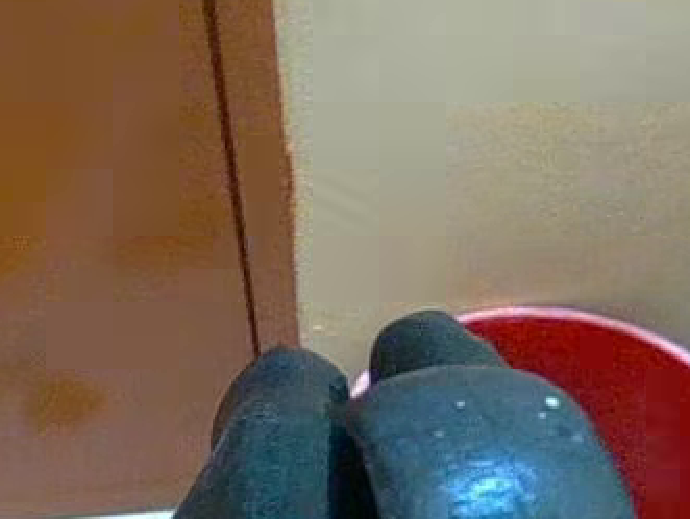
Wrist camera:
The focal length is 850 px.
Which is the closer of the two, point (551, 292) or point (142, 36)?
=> point (142, 36)
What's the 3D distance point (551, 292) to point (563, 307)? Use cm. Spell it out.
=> two centimetres
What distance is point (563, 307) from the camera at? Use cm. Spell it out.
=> sixty-seven centimetres
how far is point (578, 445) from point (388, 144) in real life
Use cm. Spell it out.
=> fifty-one centimetres
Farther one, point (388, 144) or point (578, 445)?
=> point (388, 144)
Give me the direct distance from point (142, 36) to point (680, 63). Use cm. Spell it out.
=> thirty-three centimetres
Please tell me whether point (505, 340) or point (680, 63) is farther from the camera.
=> point (505, 340)
